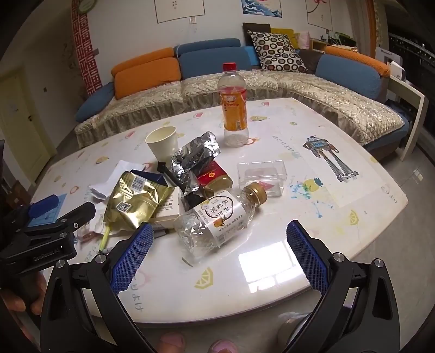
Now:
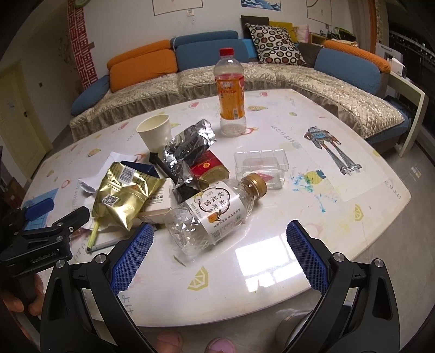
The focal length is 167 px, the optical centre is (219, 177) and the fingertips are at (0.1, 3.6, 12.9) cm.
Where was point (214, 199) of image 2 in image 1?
[219, 206]
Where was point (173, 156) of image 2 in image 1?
[180, 166]
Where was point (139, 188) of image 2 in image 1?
[150, 196]
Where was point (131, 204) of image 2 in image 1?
[143, 210]
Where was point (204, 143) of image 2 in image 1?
[209, 154]
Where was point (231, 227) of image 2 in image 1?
[234, 231]
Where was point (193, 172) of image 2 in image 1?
[199, 181]
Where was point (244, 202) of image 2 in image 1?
[245, 209]
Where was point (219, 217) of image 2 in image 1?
[224, 222]
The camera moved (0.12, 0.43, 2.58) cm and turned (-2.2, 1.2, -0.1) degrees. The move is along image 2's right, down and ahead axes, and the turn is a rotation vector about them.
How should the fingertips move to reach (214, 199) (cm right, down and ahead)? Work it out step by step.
Match in image 1: (219, 206)
Lens distortion: small
With the camera's turn undone = (219, 206) rotated by (2.2, -1.2, 0.1) degrees = (215, 199)
Parallax in x = 215 - 214 = 1 px, too small to triangulate
Depth: about 20.5 cm
Right of the camera = (x - centre x) * depth / focal length = (214 - 219) * 20.5 / 167 = -0.6 cm
Down from the camera = (y - centre y) * depth / focal length = (199 - 177) * 20.5 / 167 = 2.7 cm
From the fingertips = (right, down, depth) - fingertips = (-0.6, 2.7, 20.5) - (0.1, 3.6, 12.9) = (-0.7, -0.9, 7.6) cm
Would closing now pinch that exact spot? no
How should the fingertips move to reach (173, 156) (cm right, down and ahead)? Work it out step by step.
Match in image 1: (180, 166)
Lens distortion: small
With the camera's turn undone = (180, 166) rotated by (2.2, -1.2, 0.1) degrees = (176, 159)
Parallax in x = 176 - 173 = 3 px, too small to triangulate
Depth: about 33.9 cm
Right of the camera: about -9.6 cm
Down from the camera: about -4.4 cm
From the fingertips = (right, down, depth) - fingertips = (-9.6, -4.4, 33.9) - (0.1, 3.6, 12.9) = (-9.7, -8.0, 21.0) cm
Would closing now pinch that exact spot? no
